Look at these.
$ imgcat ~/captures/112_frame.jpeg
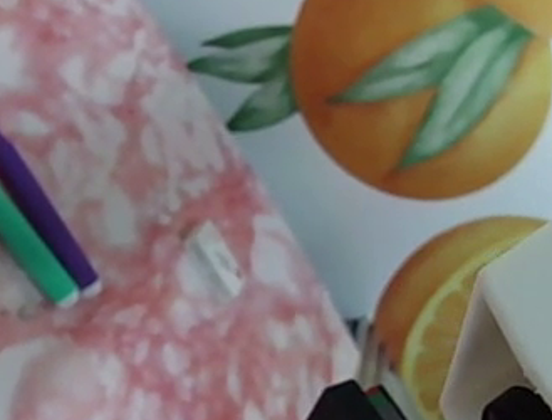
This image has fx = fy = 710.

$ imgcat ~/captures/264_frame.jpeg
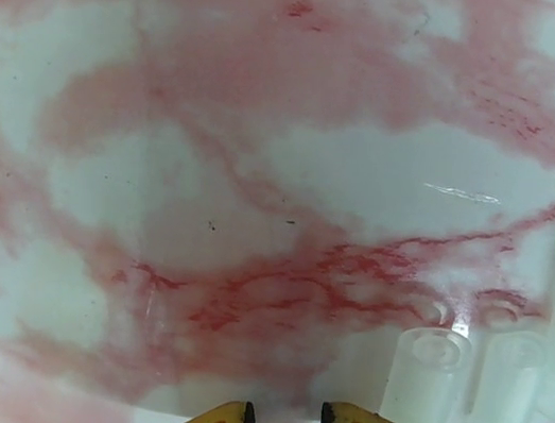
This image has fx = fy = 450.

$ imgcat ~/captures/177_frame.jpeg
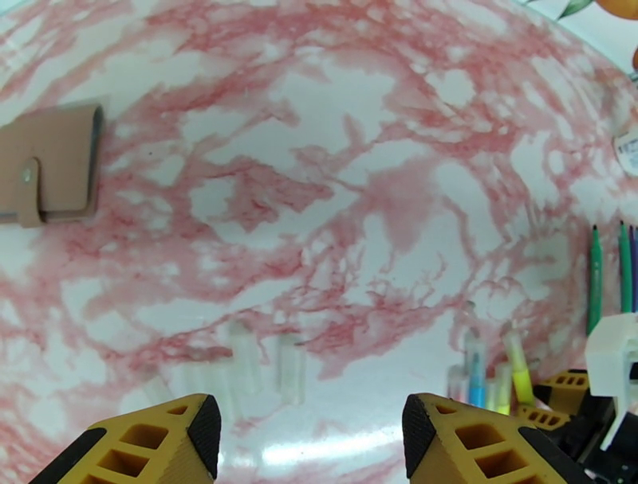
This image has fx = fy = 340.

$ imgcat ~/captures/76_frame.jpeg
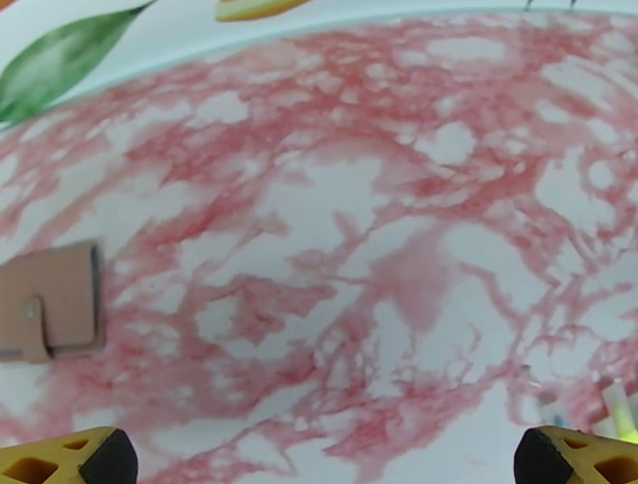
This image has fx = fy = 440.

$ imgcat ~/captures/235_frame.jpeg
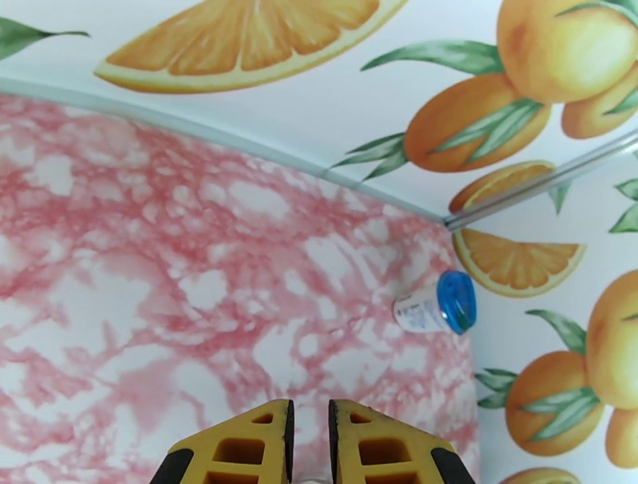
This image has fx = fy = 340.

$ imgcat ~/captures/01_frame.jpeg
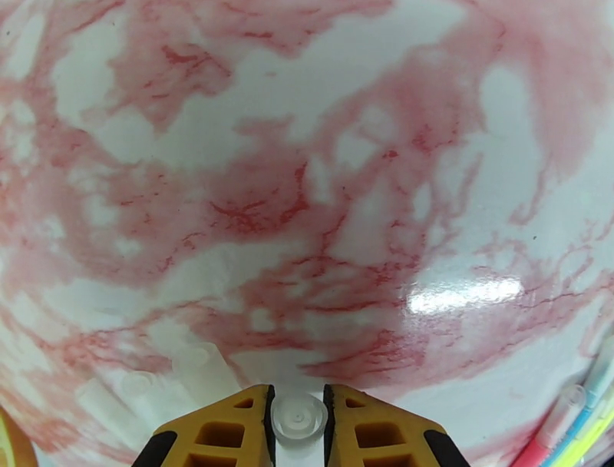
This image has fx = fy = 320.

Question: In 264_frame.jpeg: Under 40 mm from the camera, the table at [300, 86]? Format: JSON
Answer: {"value": false}

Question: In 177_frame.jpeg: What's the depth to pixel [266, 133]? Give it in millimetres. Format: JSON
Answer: {"value_mm": 208}

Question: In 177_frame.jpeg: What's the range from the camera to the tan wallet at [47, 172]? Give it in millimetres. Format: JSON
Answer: {"value_mm": 164}

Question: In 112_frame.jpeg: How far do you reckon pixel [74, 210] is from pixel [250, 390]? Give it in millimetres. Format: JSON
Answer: {"value_mm": 193}

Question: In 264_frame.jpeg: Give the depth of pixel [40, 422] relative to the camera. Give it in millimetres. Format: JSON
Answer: {"value_mm": 102}

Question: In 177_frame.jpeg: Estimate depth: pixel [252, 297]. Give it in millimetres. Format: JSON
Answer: {"value_mm": 200}

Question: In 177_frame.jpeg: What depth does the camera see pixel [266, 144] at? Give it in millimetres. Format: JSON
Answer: {"value_mm": 208}

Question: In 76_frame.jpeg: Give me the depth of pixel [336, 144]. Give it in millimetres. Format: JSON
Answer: {"value_mm": 329}

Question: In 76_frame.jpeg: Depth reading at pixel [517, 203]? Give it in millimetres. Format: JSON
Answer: {"value_mm": 296}

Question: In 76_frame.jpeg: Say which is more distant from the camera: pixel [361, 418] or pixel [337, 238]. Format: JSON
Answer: {"value": "pixel [337, 238]"}

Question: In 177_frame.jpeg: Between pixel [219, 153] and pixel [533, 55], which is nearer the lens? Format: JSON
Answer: {"value": "pixel [219, 153]"}

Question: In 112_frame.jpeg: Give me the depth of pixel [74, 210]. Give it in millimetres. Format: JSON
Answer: {"value_mm": 419}

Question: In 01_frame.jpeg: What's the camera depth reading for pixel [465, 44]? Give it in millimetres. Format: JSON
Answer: {"value_mm": 53}

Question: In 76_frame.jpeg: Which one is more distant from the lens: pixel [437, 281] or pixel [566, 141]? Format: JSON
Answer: {"value": "pixel [566, 141]"}

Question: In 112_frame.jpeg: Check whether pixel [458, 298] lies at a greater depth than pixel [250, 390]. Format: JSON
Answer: {"value": true}

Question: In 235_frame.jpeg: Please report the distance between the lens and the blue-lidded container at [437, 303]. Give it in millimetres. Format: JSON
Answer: {"value_mm": 435}

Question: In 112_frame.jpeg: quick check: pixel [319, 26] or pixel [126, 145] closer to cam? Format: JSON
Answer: {"value": "pixel [126, 145]"}

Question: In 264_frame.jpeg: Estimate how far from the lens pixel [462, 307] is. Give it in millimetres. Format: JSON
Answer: {"value_mm": 84}

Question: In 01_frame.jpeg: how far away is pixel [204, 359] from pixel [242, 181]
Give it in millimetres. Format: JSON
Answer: {"value_mm": 58}

